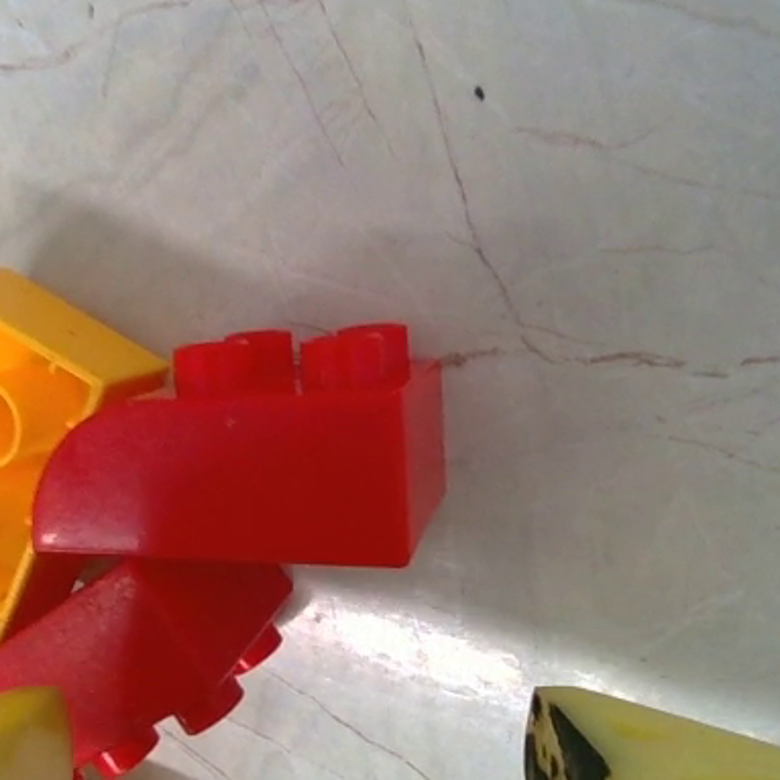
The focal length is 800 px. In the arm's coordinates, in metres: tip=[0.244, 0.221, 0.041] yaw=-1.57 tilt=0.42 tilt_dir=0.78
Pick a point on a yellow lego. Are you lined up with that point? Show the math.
Yellow lego: at (1, 365)
Going straight down, the gripper lands at: (357, 624)
Offset right in the image ≈ -0.051 m
Offset up in the image ≈ 0.040 m
Image right, in the arm's axes = (cos(yaw), sin(yaw)) = (cos(-1.57), sin(-1.57)) = (0.001, -1.000)
Image up, in the arm's axes = (-sin(yaw), cos(yaw)) = (1.000, 0.001)
Move = offset right × image right + offset up × image up = -0.051 × (0.001, -1.000) + 0.040 × (1.000, 0.001) = (0.040, 0.051) m
Target = tip + move = (0.244, 0.221) + (0.040, 0.051) = (0.284, 0.272) m
Length of the move = √(0.040² + 0.051²) = 0.065 m
Lined up (within 0.02 m)? 0.065 ≥ 0.02, so no
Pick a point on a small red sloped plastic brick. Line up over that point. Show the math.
Small red sloped plastic brick: at (151, 644)
Going straight down, the gripper lands at: (357, 624)
Offset right in the image ≈ -0.020 m
Offset up in the image ≈ 0.006 m (measured parallel to the ground, though from here the point appears below the landing spot)
Image right, in the arm's axes = (cos(yaw), sin(yaw)) = (cos(-1.57), sin(-1.57)) = (0.001, -1.000)
Image up, in the arm's axes = (-sin(yaw), cos(yaw)) = (1.000, 0.001)
Move = offset right × image right + offset up × image up = -0.020 × (0.001, -1.000) + 0.006 × (1.000, 0.001) = (0.006, 0.020) m
Target = tip + move = (0.244, 0.221) + (0.006, 0.020) = (0.250, 0.241) m
Length of the move = √(0.006² + 0.020²) = 0.021 m
Lined up before moving (within 0.02 m)? 0.021 ≥ 0.02, so no
